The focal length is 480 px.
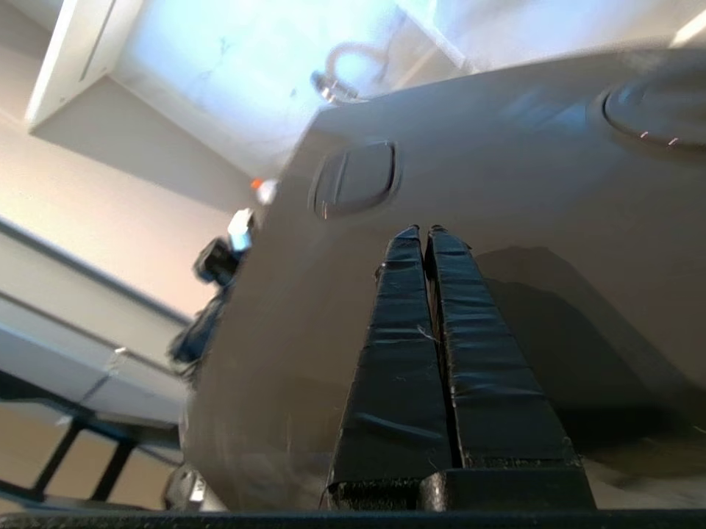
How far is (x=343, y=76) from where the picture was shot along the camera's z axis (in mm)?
1221

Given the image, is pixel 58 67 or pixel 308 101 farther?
pixel 308 101

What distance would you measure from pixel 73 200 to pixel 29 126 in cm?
19.0

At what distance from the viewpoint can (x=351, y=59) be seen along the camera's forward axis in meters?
1.190

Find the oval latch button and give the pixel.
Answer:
(354,177)

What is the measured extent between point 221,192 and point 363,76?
50.5 cm

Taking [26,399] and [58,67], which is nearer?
[26,399]

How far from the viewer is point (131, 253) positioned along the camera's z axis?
3.691ft

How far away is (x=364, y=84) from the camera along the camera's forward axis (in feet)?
4.022

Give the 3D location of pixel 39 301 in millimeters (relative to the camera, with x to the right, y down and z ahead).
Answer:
(-645, 77, 1022)

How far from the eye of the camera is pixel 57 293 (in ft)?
3.411

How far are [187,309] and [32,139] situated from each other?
50.3 centimetres

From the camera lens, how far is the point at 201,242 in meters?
1.239

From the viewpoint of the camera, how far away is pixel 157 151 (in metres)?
1.289

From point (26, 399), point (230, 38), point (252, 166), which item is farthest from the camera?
point (252, 166)

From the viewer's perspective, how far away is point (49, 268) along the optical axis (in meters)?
1.040

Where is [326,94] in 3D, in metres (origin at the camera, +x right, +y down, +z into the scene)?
(-0.068, -0.433, 1.215)

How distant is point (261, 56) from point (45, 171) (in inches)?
22.20
